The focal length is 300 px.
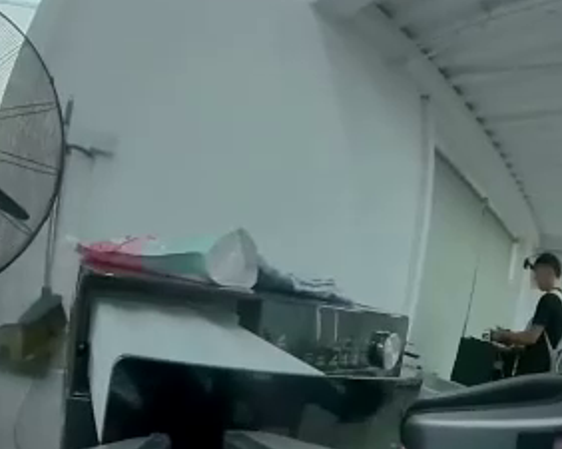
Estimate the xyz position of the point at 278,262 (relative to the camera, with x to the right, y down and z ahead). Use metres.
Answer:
(-0.010, 0.159, 1.300)

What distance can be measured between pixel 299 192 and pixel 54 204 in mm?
989

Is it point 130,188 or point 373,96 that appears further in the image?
point 373,96

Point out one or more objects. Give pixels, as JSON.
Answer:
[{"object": "drawer", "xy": [188, 338]}]

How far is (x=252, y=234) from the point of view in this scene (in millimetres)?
1220

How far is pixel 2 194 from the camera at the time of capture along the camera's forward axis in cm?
54.2

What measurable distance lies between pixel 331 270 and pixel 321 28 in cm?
125.4

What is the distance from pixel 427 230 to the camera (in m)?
2.112

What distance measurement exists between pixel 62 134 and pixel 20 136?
115 millimetres

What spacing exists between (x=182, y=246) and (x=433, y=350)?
9.923ft

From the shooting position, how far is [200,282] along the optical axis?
0.322 metres

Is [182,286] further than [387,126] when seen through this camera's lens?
No

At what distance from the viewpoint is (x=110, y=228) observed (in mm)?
873

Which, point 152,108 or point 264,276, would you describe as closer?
point 264,276

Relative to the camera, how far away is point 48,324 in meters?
0.638

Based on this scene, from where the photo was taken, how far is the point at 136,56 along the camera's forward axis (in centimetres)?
96.3

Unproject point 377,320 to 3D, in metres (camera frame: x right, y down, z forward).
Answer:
(0.164, 0.150, 0.490)

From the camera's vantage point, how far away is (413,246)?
2.049 m
